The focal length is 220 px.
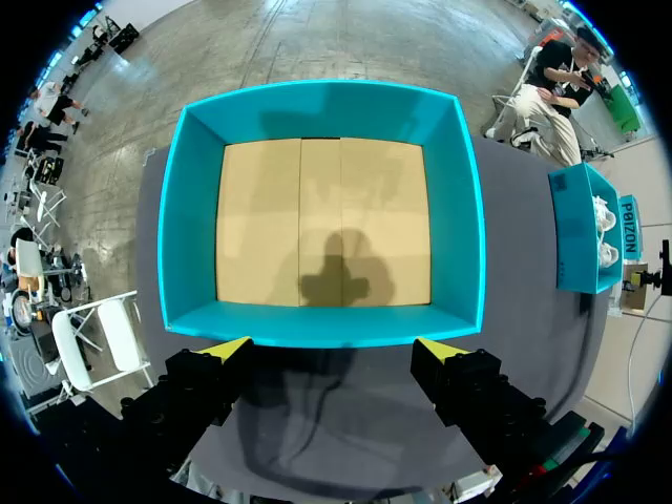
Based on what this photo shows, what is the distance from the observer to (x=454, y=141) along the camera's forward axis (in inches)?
9.05

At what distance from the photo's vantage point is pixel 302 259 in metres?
0.34

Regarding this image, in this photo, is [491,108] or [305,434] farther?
[491,108]

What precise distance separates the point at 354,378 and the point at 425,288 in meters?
0.20

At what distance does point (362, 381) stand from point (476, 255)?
0.912 ft

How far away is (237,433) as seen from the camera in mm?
343

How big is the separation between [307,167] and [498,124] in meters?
1.45

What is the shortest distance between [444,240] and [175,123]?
179.8cm

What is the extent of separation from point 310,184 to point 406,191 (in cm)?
15.7

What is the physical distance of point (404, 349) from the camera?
1.127 ft

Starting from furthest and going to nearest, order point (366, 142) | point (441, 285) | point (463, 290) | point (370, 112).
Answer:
point (366, 142), point (441, 285), point (370, 112), point (463, 290)

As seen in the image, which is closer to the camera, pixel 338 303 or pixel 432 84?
pixel 338 303

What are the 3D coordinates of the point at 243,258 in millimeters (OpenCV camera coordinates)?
(-147, 2, 337)

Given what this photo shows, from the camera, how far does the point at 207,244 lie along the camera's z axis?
312mm

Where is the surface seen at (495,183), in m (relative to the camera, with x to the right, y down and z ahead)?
(0.325, -0.150, 0.345)

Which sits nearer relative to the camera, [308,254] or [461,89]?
[308,254]

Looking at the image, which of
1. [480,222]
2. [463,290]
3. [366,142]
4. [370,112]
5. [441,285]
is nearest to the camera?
[480,222]

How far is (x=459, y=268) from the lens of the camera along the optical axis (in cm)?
25.1

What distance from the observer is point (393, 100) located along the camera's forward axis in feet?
0.74

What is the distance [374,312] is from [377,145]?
0.883 ft

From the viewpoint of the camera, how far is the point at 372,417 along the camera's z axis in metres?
0.34

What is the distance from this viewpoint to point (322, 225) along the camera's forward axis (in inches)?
13.30

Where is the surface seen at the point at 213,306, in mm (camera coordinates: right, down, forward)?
(-186, 75, 301)
